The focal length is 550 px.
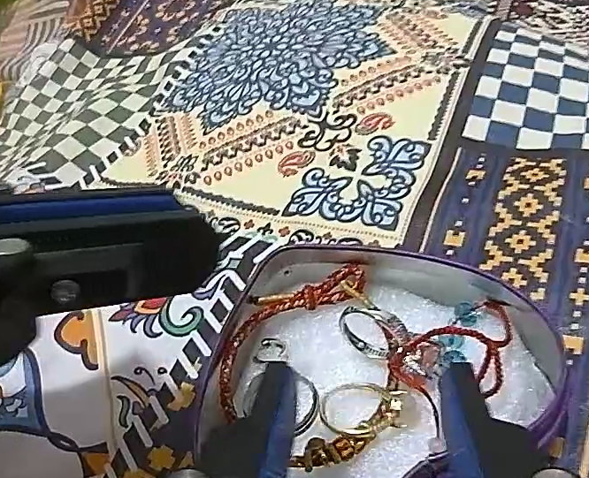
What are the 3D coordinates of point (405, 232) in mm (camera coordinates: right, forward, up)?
(42, 205, 2)

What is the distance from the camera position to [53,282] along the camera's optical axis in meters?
0.09

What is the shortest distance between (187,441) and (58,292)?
0.308 feet

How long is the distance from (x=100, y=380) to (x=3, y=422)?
0.04m

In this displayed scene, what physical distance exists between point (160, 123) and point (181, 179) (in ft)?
0.22

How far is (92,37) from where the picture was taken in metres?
0.47

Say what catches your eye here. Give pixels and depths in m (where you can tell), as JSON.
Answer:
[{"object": "silver ring", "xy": [363, 330]}, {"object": "purple heart-shaped tin", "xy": [543, 342], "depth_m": 0.127}, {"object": "gold ring", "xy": [356, 402]}, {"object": "bedspread", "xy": [335, 86], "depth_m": 0.269}]

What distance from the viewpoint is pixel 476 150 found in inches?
8.92

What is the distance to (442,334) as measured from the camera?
0.15 meters

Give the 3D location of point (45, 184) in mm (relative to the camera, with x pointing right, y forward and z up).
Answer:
(-132, 267, 29)

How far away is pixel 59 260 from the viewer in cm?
9.5

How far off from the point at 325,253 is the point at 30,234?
3.93 inches

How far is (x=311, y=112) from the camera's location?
0.26m

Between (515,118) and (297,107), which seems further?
(297,107)

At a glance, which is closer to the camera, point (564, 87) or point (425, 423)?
point (425, 423)

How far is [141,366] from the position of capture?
19.6cm

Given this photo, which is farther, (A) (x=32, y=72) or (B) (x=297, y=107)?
(A) (x=32, y=72)

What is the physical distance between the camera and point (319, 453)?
0.446 ft
